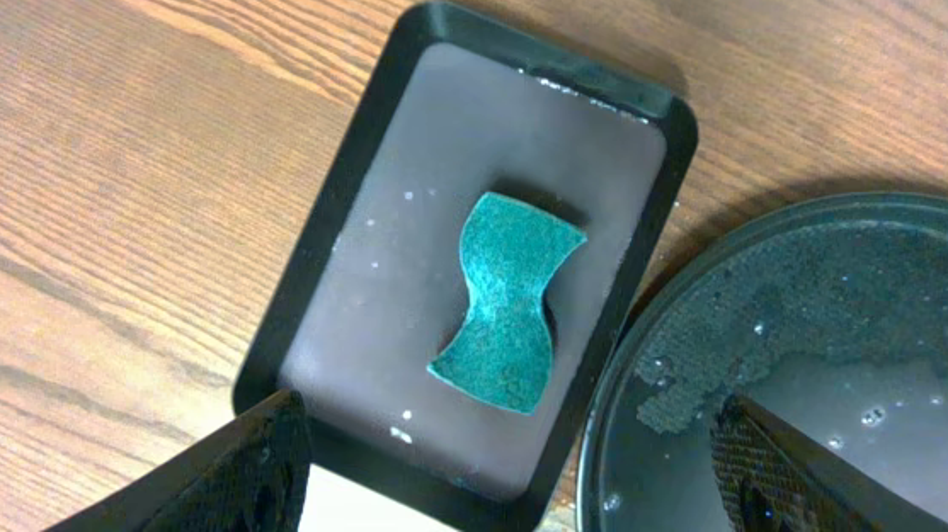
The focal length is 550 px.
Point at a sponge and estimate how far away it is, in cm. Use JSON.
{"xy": [516, 243], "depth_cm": 32.0}
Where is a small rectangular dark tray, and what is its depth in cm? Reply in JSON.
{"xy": [436, 22], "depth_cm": 34.8}
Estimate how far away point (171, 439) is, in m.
0.35
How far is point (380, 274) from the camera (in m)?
0.35
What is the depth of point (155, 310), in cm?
35.2
